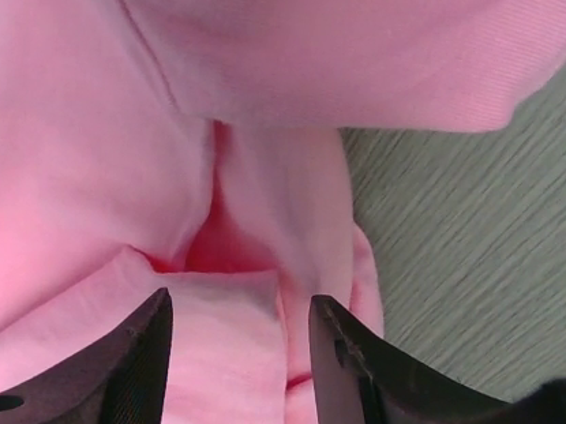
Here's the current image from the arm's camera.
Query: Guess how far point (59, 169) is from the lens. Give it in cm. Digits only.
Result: 16.9
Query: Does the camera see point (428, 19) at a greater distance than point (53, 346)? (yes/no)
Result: No
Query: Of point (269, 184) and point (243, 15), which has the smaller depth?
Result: point (243, 15)
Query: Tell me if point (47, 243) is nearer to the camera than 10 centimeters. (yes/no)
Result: No
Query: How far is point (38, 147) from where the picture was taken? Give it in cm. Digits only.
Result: 16.6
